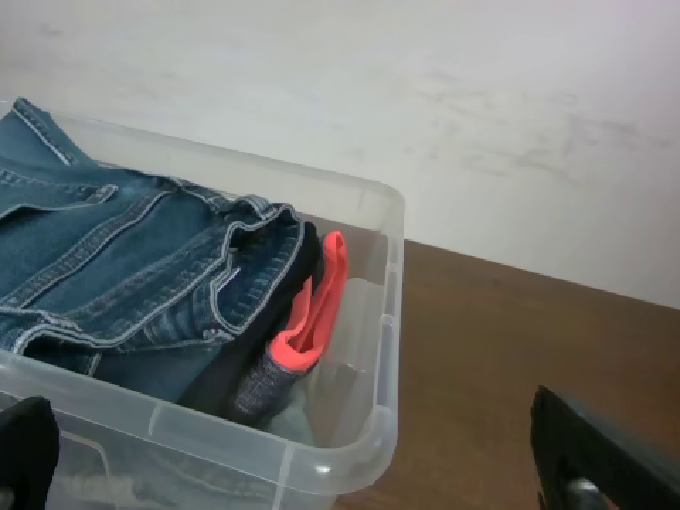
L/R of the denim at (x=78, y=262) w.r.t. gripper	left
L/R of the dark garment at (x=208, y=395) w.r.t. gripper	left
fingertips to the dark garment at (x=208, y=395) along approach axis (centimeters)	10.2
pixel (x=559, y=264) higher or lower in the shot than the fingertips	higher
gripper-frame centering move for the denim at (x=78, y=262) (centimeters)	left 11.0, down 3.9
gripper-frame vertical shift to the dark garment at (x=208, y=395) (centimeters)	down 8.4
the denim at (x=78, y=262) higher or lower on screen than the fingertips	higher
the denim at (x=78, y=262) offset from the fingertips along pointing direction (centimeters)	15.6
